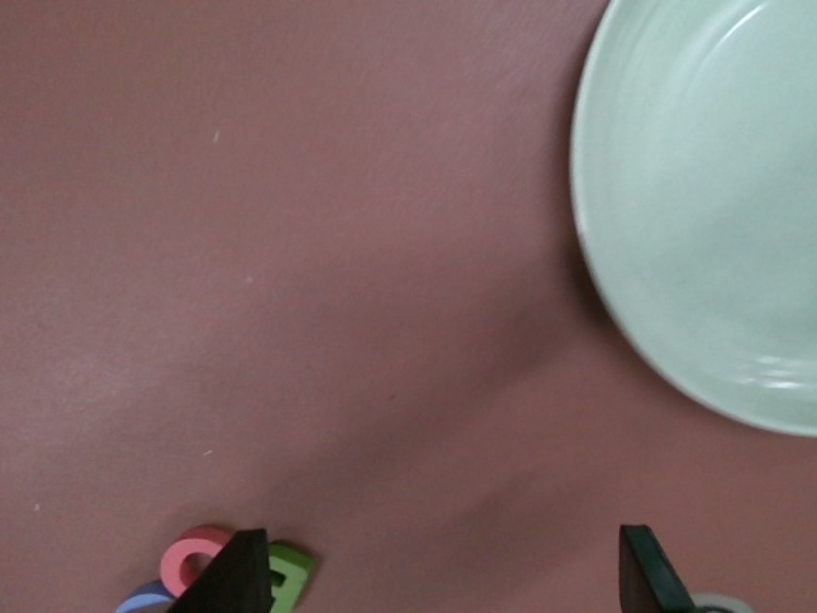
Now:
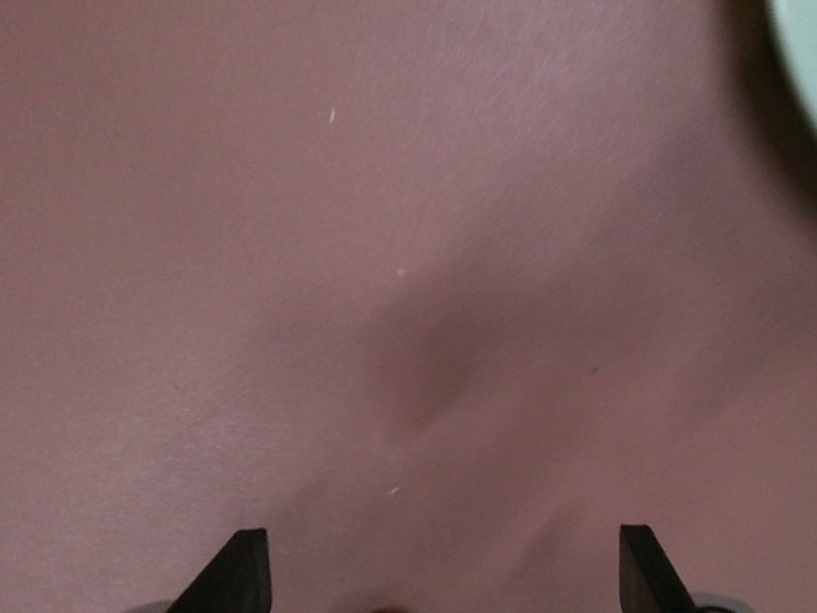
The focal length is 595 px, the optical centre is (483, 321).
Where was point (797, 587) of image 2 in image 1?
[523, 605]
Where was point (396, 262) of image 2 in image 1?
[247, 270]
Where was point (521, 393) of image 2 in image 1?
[330, 400]
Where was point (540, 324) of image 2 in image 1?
[356, 349]
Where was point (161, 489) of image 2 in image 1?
[11, 405]
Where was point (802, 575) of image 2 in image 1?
[528, 597]
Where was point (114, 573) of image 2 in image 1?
out of view
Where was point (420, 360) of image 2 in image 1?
[251, 354]
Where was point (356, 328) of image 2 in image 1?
[203, 315]
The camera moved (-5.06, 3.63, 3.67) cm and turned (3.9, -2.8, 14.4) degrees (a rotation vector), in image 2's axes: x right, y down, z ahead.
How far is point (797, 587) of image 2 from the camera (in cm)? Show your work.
In image 1: (523, 605)
Lens distortion: small
With the camera's turn undone = (523, 605) rotated by (-3.9, 2.8, -14.4) degrees = (632, 635)
Shift in x = 632 - 797 = -165 px
Pixels from centre = 632 - 483 = 149 px
Depth = (focal length * move right - pixels from centre * move ahead) / shift = (595 * (-5.06) - 149 * 3.67) / (-165) = (-3010.7 - 546.83) / (-165) = -3557.53 / (-165) = 21.6 cm
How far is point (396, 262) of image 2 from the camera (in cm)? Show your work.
In image 1: (247, 270)
Lens distortion: small
With the camera's turn undone = (247, 270) rotated by (-3.9, 2.8, -14.4) degrees = (280, 366)
Shift in x = 280 - 396 = -116 px
Pixels from centre = 280 - 483 = -203 px
Depth = (focal length * move right - pixels from centre * move ahead) / shift = (595 * (-5.06) - (-203) * 3.67) / (-116) = (-3010.7 - (-745.01)) / (-116) = -2265.69 / (-116) = 19.5 cm
